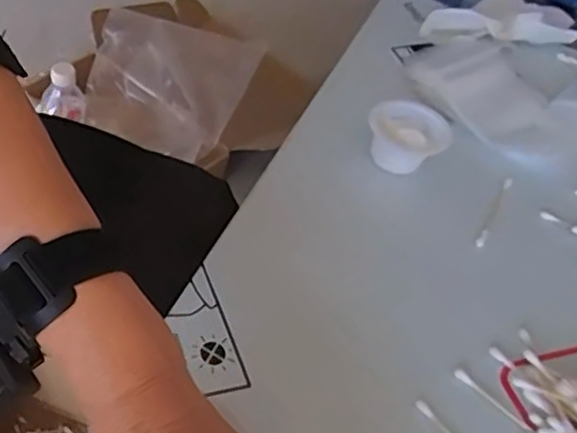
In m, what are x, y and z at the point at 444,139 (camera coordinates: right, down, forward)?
(0.099, -0.051, 0.477)

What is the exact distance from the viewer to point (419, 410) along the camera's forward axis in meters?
0.36

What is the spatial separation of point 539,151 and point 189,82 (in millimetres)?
643

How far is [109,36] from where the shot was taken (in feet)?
3.56

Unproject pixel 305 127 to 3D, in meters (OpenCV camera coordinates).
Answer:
(0.008, -0.064, 0.486)

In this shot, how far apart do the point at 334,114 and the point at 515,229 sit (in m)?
0.14

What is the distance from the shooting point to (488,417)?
0.37 metres

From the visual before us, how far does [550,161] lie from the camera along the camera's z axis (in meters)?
0.50

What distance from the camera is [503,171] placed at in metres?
0.50

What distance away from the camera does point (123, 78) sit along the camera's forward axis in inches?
42.25

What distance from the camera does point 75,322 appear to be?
24.6 cm

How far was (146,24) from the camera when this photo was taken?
3.497 ft

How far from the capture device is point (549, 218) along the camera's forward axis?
47.7 cm

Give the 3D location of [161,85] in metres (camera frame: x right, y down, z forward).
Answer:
(-0.218, -0.219, 1.073)

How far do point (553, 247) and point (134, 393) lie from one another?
1.040ft
